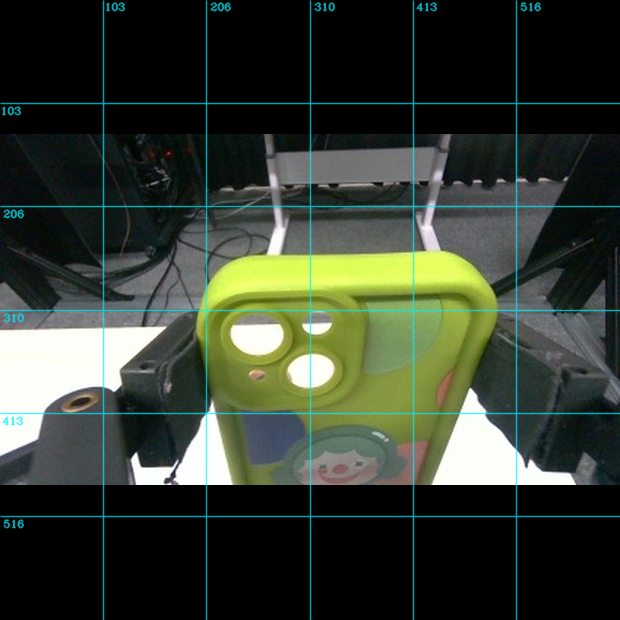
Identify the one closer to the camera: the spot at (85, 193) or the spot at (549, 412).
The spot at (549, 412).

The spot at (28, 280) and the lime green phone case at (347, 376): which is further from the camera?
The spot at (28, 280).

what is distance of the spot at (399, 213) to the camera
About 177.0 cm.

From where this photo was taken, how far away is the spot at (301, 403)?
About 8.4 cm.

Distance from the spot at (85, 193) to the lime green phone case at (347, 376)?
About 154.4 cm.

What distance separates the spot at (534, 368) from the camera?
About 6.8 cm.

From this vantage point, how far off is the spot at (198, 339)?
About 7.6 cm.

